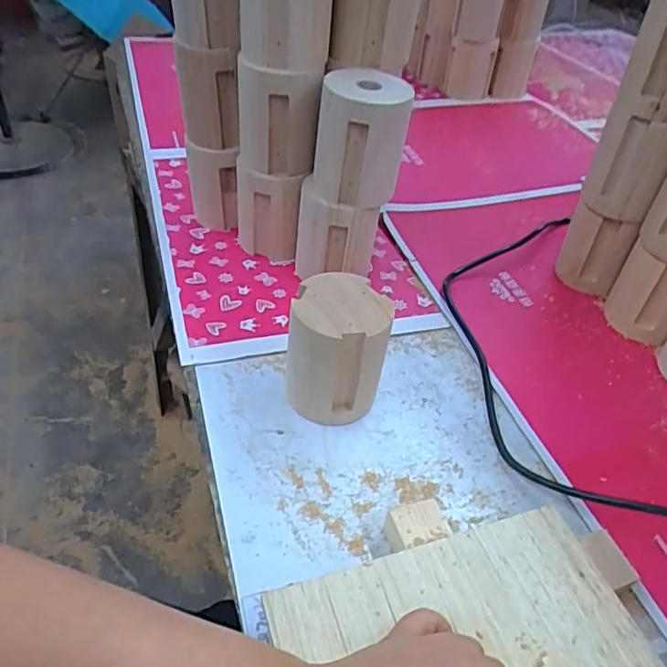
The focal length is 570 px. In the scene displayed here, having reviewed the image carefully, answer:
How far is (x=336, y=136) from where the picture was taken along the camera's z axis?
52.4cm

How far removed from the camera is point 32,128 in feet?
7.628

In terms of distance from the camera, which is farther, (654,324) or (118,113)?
(118,113)

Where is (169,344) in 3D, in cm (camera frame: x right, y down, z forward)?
(-32.7, 2.3, 113.9)

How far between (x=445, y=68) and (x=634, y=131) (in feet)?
2.138

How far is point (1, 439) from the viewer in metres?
1.251

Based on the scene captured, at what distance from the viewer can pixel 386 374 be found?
0.523 m

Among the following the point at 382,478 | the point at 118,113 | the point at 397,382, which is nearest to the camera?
the point at 382,478

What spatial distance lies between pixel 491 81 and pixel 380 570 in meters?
1.012

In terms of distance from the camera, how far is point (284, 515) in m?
0.410

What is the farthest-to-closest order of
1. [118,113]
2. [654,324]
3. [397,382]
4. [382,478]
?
[118,113], [654,324], [397,382], [382,478]

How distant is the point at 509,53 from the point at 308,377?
0.893 m

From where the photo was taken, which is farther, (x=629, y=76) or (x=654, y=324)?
(x=654, y=324)

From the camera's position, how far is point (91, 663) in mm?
245

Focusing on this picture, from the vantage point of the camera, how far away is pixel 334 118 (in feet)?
1.699

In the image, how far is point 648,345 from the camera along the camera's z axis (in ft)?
1.933

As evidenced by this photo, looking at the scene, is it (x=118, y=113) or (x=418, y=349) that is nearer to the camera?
(x=418, y=349)

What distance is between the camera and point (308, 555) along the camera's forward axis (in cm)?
39.2

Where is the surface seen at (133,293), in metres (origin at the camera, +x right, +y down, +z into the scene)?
(-0.557, -0.111, 1.594)

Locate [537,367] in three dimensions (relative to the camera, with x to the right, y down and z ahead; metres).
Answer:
(0.198, 0.033, 0.555)

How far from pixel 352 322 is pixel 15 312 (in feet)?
4.617

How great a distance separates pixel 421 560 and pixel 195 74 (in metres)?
0.517

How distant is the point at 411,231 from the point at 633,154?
25.9 centimetres
